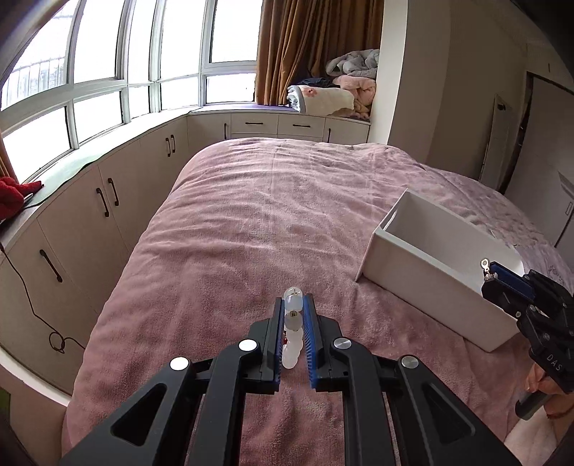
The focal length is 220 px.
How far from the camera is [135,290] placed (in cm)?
26.2

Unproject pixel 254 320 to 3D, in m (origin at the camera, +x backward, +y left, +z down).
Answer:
(-0.259, 0.043, 0.090)

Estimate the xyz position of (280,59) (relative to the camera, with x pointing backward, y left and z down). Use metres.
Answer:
(-1.409, 0.078, -1.649)

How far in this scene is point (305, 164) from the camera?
60.2cm

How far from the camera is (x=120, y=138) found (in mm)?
764

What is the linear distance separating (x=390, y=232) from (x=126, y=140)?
3.548ft

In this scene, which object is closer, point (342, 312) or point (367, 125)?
point (342, 312)

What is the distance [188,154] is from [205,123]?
28.3 cm

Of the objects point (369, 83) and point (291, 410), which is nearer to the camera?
point (291, 410)

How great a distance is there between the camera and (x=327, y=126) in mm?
1491

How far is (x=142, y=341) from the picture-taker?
205 mm

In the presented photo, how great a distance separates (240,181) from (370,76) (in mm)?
1608

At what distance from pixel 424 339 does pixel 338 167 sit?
526 mm

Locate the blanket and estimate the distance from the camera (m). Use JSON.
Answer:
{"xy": [250, 222], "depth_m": 0.388}

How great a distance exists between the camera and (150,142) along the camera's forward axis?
0.915 metres

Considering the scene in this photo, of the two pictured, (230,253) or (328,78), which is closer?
(230,253)

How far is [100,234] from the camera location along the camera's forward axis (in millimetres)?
614

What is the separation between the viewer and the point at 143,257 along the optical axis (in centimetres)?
31.6
